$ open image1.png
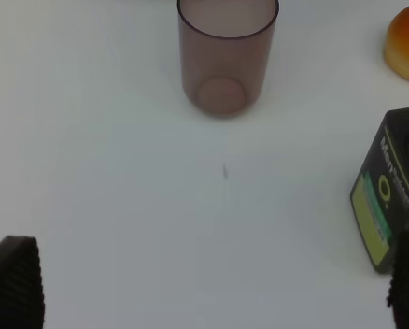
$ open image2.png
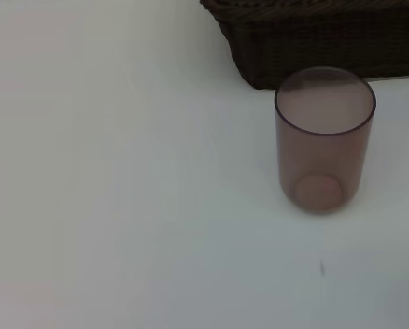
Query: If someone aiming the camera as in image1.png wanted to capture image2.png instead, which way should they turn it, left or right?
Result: Left.
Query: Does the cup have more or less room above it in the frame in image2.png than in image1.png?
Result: More.
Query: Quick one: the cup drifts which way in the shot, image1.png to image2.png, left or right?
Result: Right.
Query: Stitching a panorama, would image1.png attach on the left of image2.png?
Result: No.
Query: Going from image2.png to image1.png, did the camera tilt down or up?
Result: Down.
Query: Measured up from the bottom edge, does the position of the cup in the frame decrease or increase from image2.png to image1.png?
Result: Increase.
